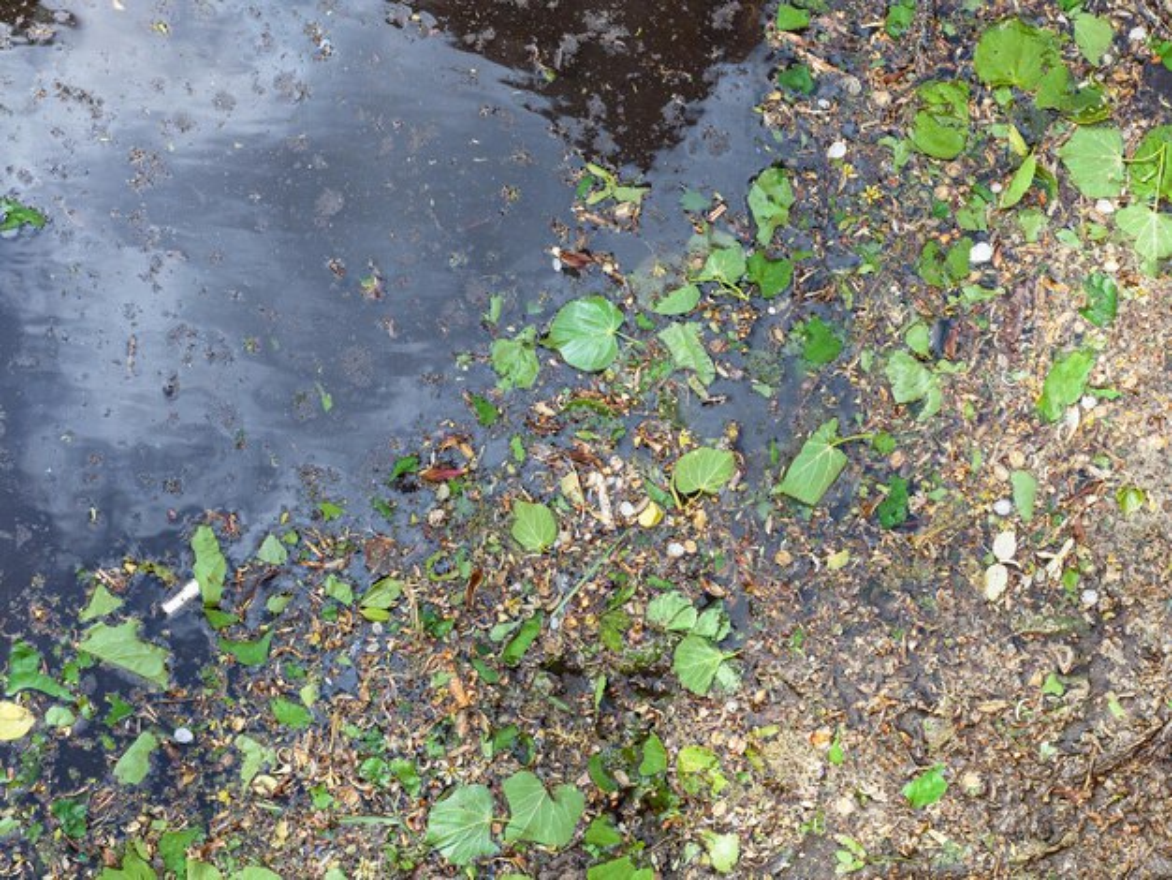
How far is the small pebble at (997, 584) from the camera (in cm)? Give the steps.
Opposite edges: (997, 563), (994, 601)
Real span ~ 9.7 cm
Apparent span = sqrt((997 - 994)**2 + (601 - 563)**2) = 38 px
Focal length ~ 880 px
Distance = focal length * real span / apparent span = 880 * 9.7 / 38 = 224.6 cm
